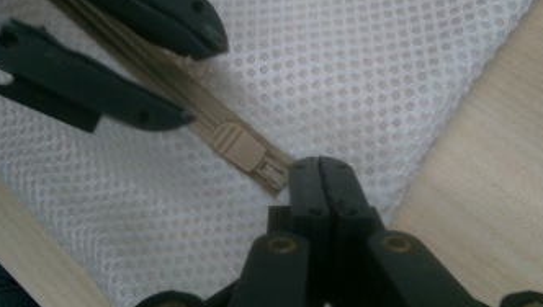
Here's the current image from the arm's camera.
Question: What distance separates the slider located at [237, 146] from the spot at [354, 209]? Give it in mm.
Answer: 42

Question: What distance separates the spot at [229, 160] from the spot at [494, 280]? Give it in mm.
Answer: 85

Question: What distance separates the spot at [509, 92] from the spot at [483, 49]? Give it in mm.
Answer: 16

Question: What distance separates the spot at [134, 146] from the spot at [480, 48]? Give it in mm.
Answer: 112

Question: When you look at this photo, can you tell me which of the two, the spot at [229, 160] or the spot at [354, 209], is positioned farther away from the camera that took it?
Answer: spot at [229, 160]

